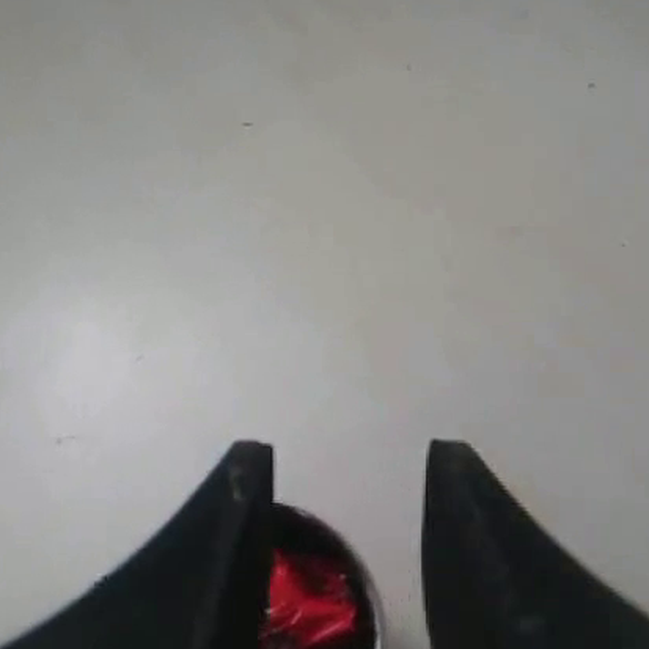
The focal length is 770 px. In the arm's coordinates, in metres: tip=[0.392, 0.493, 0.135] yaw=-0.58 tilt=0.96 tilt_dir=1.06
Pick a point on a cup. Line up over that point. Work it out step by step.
Cup: pixel (366, 623)
Where the gripper would land: (374, 604)
Offset right in the picture ≈ -0.002 m
Offset up in the picture ≈ -0.005 m
Picture right, in the arm's axes = (cos(yaw), sin(yaw)) = (cos(-0.58), sin(-0.58)) = (0.836, -0.548)
Picture up, in the arm's axes = (-sin(yaw), cos(yaw)) = (0.548, 0.836)
Move = offset right · picture right + offset up · picture up = -0.002 · (0.836, -0.548) + (-0.005) · (0.548, 0.836) = (-0.004, -0.003) m
Target = tip + move = (0.392, 0.493) + (-0.004, -0.003) = (0.388, 0.490) m
Distance to move = √((-0.004)² + (-0.003)²) = 0.005 m
Lined up before the move (within 0.02 m)? 0.005 < 0.02, so yes
